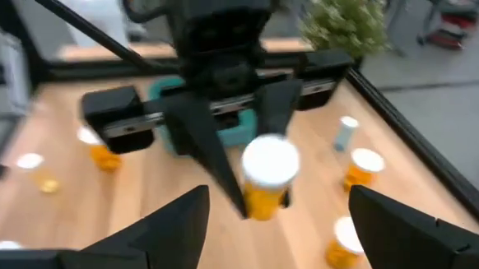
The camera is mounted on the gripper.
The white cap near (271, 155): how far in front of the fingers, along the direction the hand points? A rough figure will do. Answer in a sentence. The along-axis distance from the fingertips to the white cap near (271, 155) works out to 2 centimetres.
